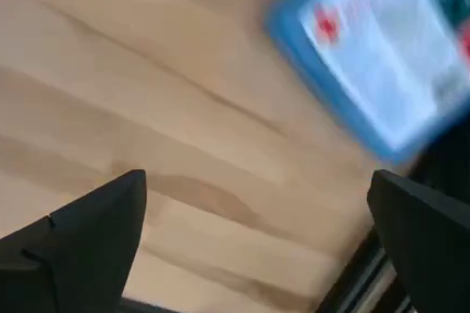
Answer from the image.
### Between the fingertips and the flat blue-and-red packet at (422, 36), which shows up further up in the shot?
the flat blue-and-red packet at (422, 36)

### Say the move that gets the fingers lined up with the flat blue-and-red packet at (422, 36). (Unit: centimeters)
right 11.1, up 3.1

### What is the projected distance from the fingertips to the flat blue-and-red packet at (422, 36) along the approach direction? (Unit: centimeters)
14.0

